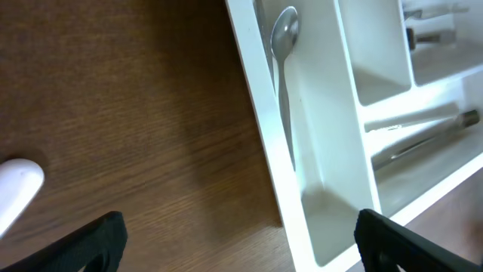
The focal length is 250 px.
If this photo were printed on clear film and viewed from the back, would the white plastic utensil handle at column 20, row 172 be on the left or right of the steel spoon at column 284, row 32?
right
Using a heat-style depth colormap where near is light and far is dark, would the white plastic utensil handle at column 20, row 172 or the steel spoon at column 284, row 32 be the lighter patch? Answer the white plastic utensil handle at column 20, row 172 or the steel spoon at column 284, row 32.
the white plastic utensil handle
If the white plastic utensil handle at column 20, row 172 is going to bump into the steel spoon at column 284, row 32 by moving sideways, it has to move which way in the picture, right or left?
right
Suppose a depth sensor read the steel spoon at column 284, row 32 as exactly as far away as the white plastic utensil handle at column 20, row 172, and the reading for the white plastic utensil handle at column 20, row 172 was accurate. Was the reading for the steel spoon at column 284, row 32 too high or too low?
too low
